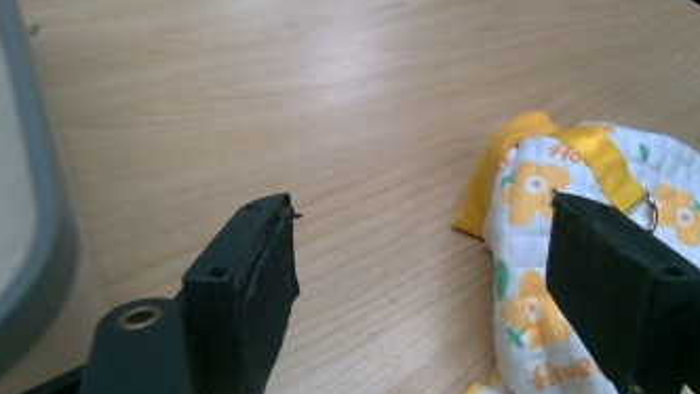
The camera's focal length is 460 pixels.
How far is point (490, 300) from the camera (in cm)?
21.6
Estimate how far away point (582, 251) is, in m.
0.089
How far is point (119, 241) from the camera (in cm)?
20.6
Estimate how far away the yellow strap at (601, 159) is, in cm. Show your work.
True size ≈ 4.3 cm
Endpoints: (573, 129), (640, 202)
Size in pixels = √((640 - 573)² + (202 - 129)²) = 99 px
Depth = focal length · true size / size in pixels = 460 · 4.3 / 99 = 20.0 cm
